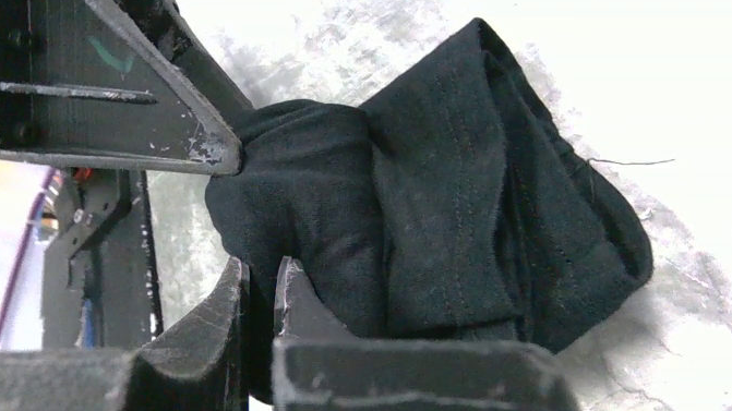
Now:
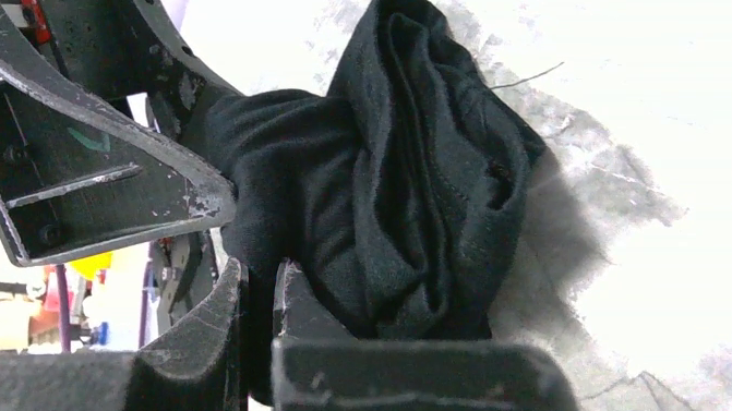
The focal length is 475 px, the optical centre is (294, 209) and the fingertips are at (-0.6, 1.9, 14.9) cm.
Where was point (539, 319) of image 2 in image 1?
[582, 382]
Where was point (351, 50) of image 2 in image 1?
[429, 69]
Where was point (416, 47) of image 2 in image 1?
[500, 90]
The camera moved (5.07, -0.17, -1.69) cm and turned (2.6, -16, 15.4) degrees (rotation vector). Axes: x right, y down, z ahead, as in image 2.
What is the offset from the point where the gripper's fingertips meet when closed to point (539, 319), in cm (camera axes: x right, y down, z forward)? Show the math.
Match in image 1: (582, 382)
Lens distortion: small
Without the rotation = (582, 382) rotated by (-2.6, 16, -15.4) degrees = (870, 330)
Parallax in x = 870 - 539 = 331 px
Pixels from centre = 870 - 294 = 576 px
Depth = (focal length * move right - pixels from centre * move ahead) / parallax = (475 * 5.07 - 576 * (-1.69)) / 331 = (2408.25 - (-973.44)) / 331 = 3381.69 / 331 = 10.2 cm
Right of the camera = (x - centre x) * depth / focal length = (539 - 294) * 10.2 / 475 = 5.3 cm
Down from the camera = (y - centre y) * depth / focal length = (319 - 209) * 10.2 / 475 = 2.4 cm
From the fingertips = (right, down, depth) - fingertips = (5.3, 2.4, 10.2) - (-0.6, 1.9, 14.9) = (5.9, 0.5, -4.7) cm
If I closed now, would that point be between the fingertips? no
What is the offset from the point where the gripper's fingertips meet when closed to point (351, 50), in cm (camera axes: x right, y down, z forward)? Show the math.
Match in image 1: (429, 69)
Lens distortion: small
Without the rotation = (429, 69) rotated by (-2.6, 16, -15.4) degrees = (538, 25)
Parallax in x = 538 - 351 = 187 px
Pixels from centre = 538 - 294 = 244 px
Depth = (focal length * move right - pixels from centre * move ahead) / parallax = (475 * 5.07 - 244 * (-1.69)) / 187 = (2408.25 - (-412.36)) / 187 = 2820.61 / 187 = 15.1 cm
Right of the camera = (x - centre x) * depth / focal length = (351 - 294) * 15.1 / 475 = 1.8 cm
Down from the camera = (y - centre y) * depth / focal length = (50 - 209) * 15.1 / 475 = -5.1 cm
From the fingertips = (right, down, depth) - fingertips = (1.8, -5.1, 15.1) - (-0.6, 1.9, 14.9) = (2.4, -7.0, 0.2) cm
If I closed now, would that point be between the fingertips? no
